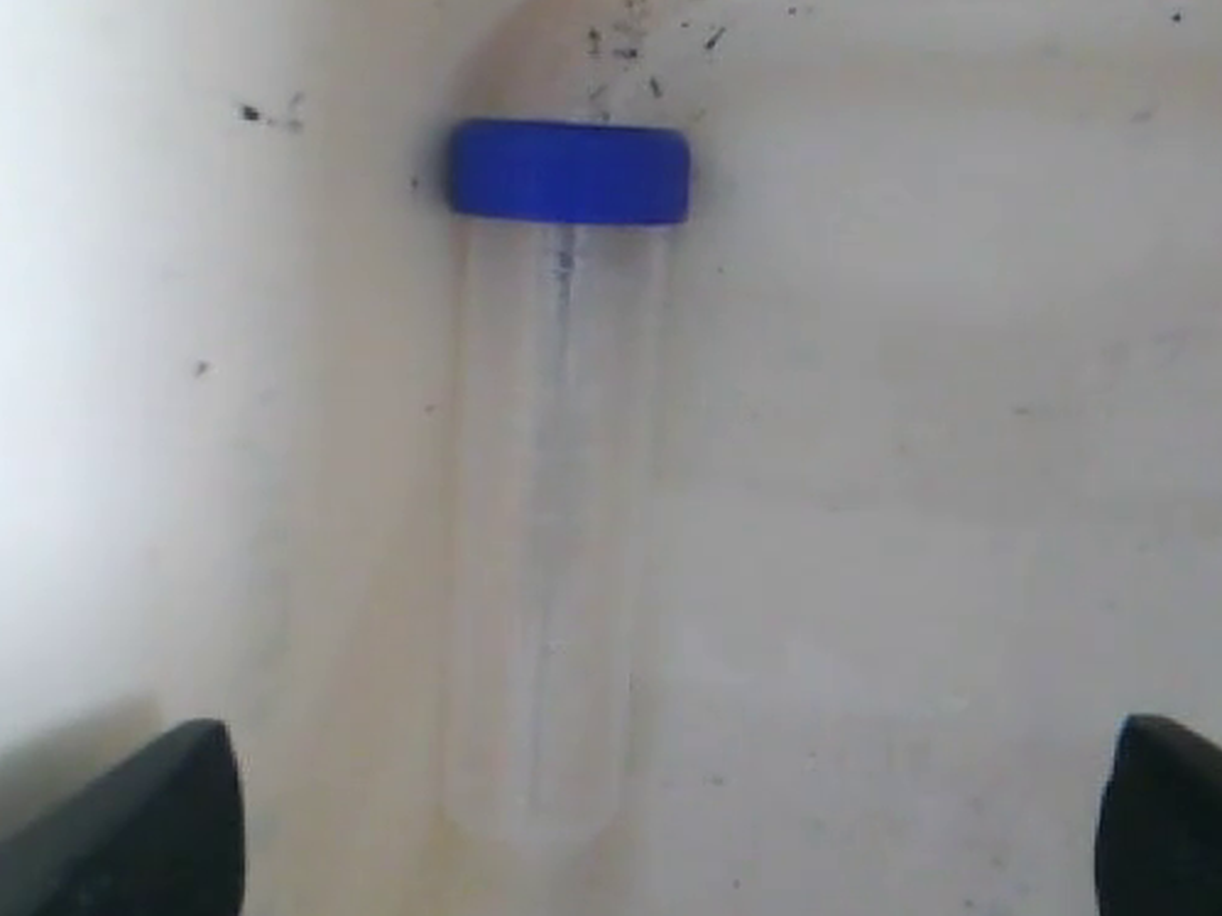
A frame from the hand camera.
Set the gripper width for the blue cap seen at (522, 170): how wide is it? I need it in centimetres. 1.4 centimetres
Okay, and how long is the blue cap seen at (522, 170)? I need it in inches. 1.4 inches
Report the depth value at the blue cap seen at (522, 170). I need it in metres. 0.169 metres
